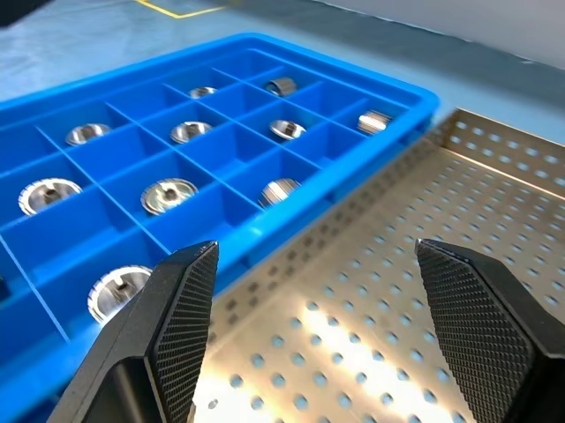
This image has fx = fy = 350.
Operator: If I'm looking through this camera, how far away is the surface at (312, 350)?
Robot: 19.8 centimetres
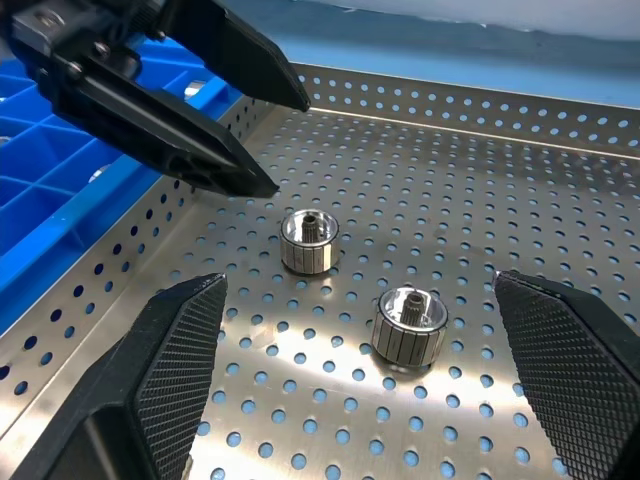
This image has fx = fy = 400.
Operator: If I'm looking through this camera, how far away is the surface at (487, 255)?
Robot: 27.3 centimetres
